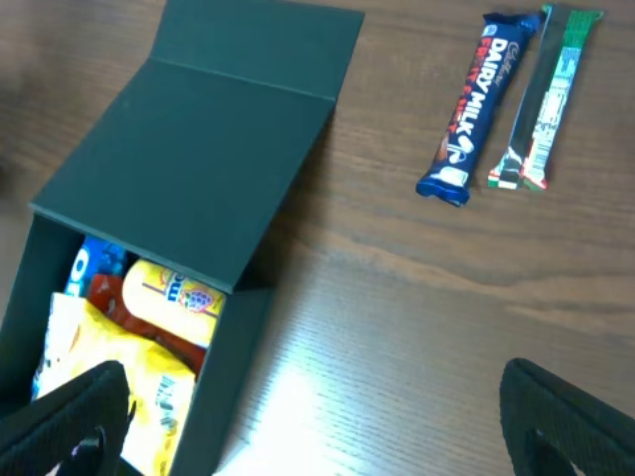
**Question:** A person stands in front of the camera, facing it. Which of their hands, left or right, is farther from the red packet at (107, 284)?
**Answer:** left

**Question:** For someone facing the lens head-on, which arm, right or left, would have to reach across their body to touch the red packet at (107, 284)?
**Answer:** left

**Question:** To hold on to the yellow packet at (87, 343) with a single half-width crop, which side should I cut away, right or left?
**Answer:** right

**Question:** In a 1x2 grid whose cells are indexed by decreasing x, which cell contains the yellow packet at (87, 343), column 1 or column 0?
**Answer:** column 1

